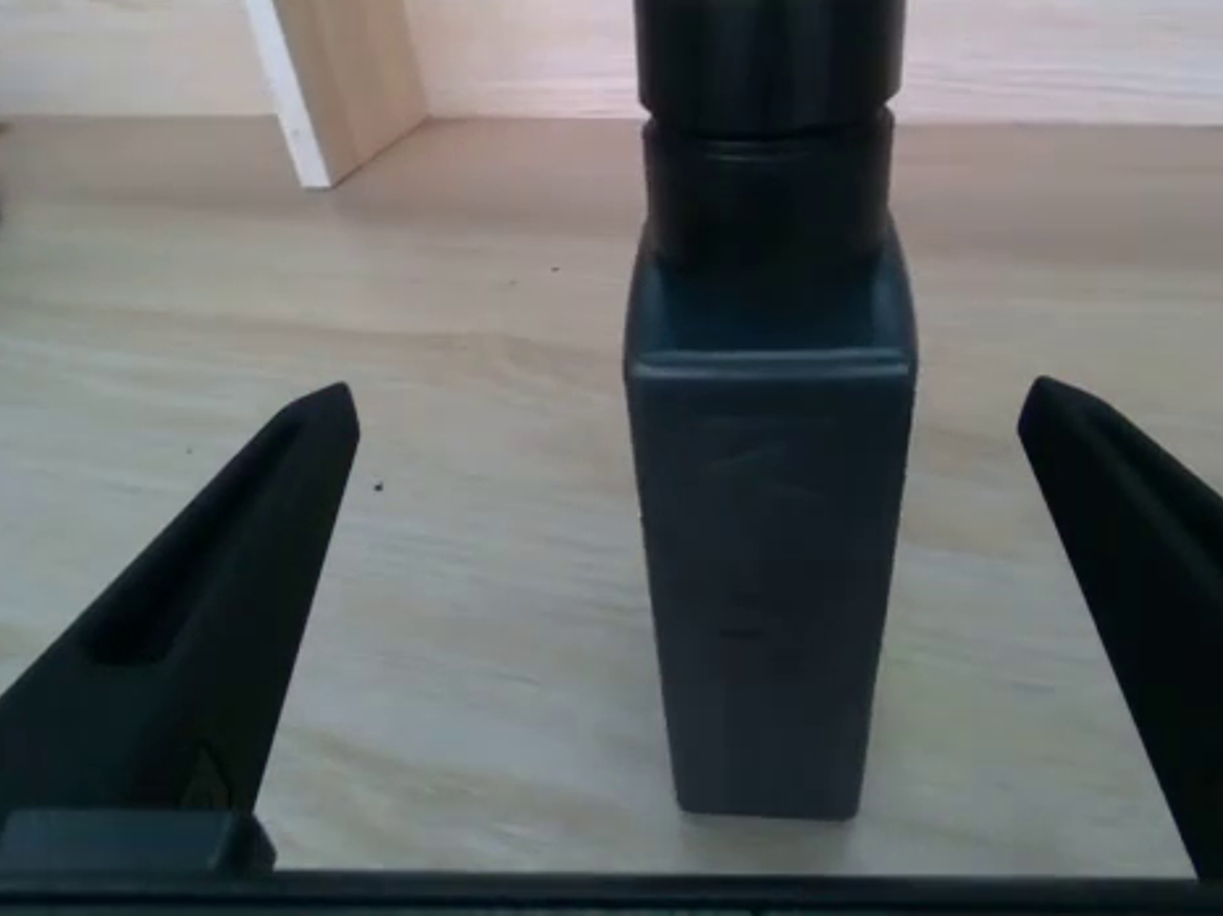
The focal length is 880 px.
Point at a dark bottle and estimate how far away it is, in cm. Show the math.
Position in the image: (772, 308)
Endpoints: (628, 395), (912, 395)
Size in pixels = 912 - 628 = 284 px
Actual size ≈ 3.2 cm
Depth = focal length · actual size / size in pixels = 880 · 3.2 / 284 = 9.9 cm
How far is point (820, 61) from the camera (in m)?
0.090
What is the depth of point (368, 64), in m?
0.446
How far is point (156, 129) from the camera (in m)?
0.533
